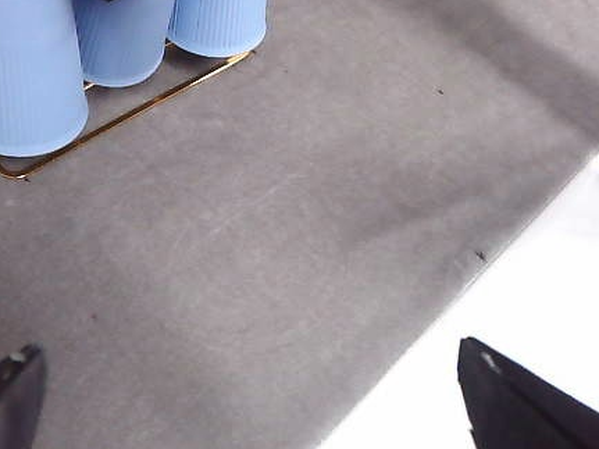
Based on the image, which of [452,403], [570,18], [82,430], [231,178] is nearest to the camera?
[82,430]

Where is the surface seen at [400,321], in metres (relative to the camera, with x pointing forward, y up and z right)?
(0.440, -0.066, 0.069)

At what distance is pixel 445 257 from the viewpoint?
475mm

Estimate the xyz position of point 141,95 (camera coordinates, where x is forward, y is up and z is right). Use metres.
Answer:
(0.479, 0.100, -0.123)

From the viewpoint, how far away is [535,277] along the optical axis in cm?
48.7

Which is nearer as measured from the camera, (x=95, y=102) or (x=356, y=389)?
(x=356, y=389)

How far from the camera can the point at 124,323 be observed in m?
0.390

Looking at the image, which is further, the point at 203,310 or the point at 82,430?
the point at 203,310

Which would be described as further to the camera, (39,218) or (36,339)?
(39,218)

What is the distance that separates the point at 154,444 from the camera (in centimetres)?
36.1

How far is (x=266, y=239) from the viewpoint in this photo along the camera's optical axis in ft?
1.459

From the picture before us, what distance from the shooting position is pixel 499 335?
0.454m

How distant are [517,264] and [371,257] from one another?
0.115 meters

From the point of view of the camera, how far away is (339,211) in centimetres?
47.2

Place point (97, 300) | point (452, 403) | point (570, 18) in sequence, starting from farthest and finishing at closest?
point (570, 18) > point (452, 403) > point (97, 300)

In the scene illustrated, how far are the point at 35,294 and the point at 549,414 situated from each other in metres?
0.352

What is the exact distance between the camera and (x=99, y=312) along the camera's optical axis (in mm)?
389

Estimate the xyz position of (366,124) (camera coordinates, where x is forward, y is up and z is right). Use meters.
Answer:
(0.522, 0.083, 0.055)

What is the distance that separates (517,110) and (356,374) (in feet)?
0.982

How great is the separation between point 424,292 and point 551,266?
11.0cm

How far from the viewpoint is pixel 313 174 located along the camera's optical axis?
0.483 meters

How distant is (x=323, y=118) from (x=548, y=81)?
0.234m

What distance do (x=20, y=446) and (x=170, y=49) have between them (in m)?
0.445
